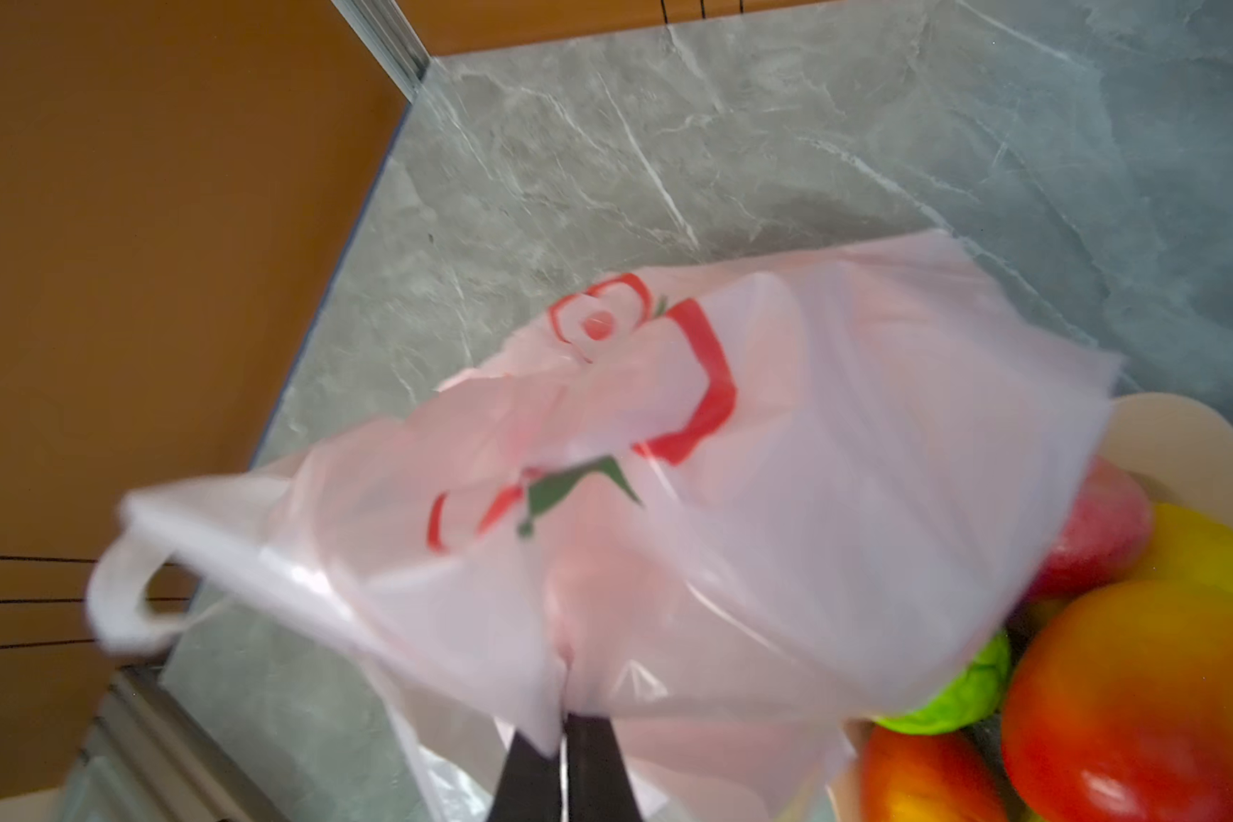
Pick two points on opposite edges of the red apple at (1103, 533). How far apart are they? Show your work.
Actual span ~ 4.5 cm
Endpoints: (1073, 596), (1131, 477)
Apparent span = sqrt((1131 - 1073)**2 + (596 - 477)**2) = 132 px
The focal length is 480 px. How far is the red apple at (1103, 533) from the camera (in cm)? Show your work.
Distance = focal length * actual span / apparent span = 480 * 4.5 / 132 = 16.4 cm
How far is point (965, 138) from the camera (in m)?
0.32
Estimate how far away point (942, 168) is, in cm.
31.5
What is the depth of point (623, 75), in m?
0.45
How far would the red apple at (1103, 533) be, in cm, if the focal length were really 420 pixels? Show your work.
Distance = focal length * actual span / apparent span = 420 * 4.5 / 132 = 14.3 cm
